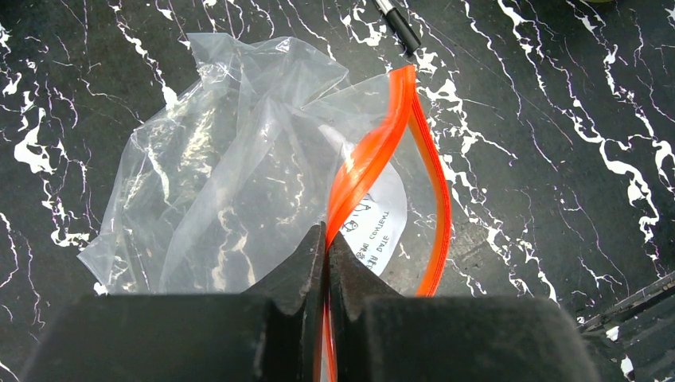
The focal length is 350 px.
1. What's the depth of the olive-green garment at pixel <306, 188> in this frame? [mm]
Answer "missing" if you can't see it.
missing
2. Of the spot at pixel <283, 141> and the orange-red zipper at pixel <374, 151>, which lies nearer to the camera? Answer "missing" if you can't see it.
the orange-red zipper at pixel <374, 151>
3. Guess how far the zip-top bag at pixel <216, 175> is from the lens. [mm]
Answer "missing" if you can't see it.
about 298 millimeters
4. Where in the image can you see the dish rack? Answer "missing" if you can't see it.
missing
